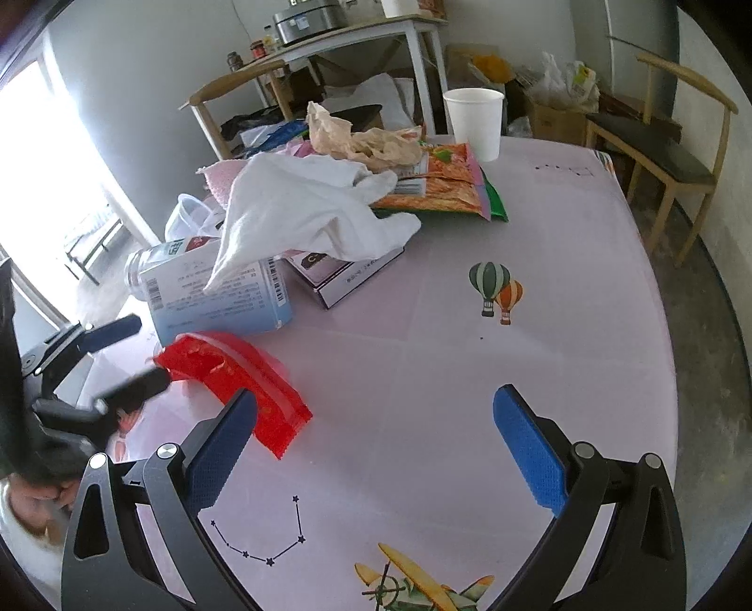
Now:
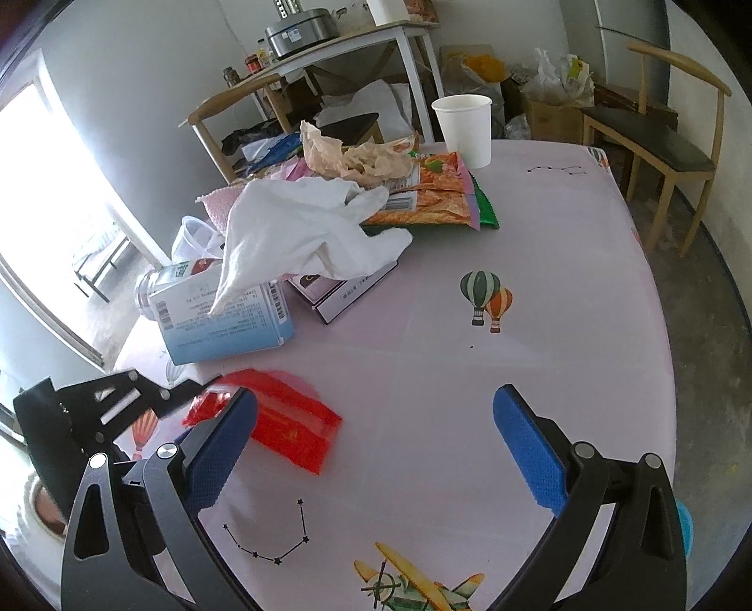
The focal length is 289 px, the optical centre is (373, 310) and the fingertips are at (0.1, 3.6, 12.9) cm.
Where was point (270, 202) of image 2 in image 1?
[277, 176]
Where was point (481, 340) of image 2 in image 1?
[491, 332]
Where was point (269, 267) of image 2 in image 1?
[274, 242]
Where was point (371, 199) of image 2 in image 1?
[379, 182]
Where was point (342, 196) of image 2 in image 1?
[351, 177]
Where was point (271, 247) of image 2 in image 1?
[277, 220]
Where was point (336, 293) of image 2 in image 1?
[340, 277]
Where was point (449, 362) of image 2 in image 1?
[457, 353]
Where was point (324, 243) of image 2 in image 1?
[335, 218]
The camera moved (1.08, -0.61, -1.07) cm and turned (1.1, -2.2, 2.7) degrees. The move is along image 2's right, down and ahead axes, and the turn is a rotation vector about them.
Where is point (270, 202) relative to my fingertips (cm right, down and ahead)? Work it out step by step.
Same point in image 1: (277, 176)
Lens distortion: too large to triangulate
Depth ≈ 16.1 cm
Right of the camera ≈ -6.4 cm
Down from the camera ≈ -6.7 cm
Offset = (right, down, depth) − fingertips = (-6.4, -6.7, 16.1) − (0.1, 3.6, 12.9) = (-6.5, -10.3, 3.2) cm
Would closing now pinch that exact spot? no
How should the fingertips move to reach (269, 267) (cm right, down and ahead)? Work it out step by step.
Same point in image 1: (274, 242)
Lens distortion: small
Without the rotation = (274, 242) rotated by (-1.1, 2.2, -2.7) degrees = (284, 253)
Parallax in x = 284 − 269 = 15 px
Pixels from centre = 284 − 373 = -89 px
Depth = (focal length × move right − pixels from centre × move ahead) / parallax = (289 × 1.08 − (-89) × (-1.07)) / 15 = (312.12 − 95.23) / 15 = 216.89 / 15 = 14.5 cm
Right of the camera ≈ -5.5 cm
Down from the camera ≈ -2.3 cm
Offset = (right, down, depth) − fingertips = (-5.5, -2.3, 14.5) − (0.1, 3.6, 12.9) = (-5.6, -5.9, 1.6) cm
Would closing now pinch that exact spot? no
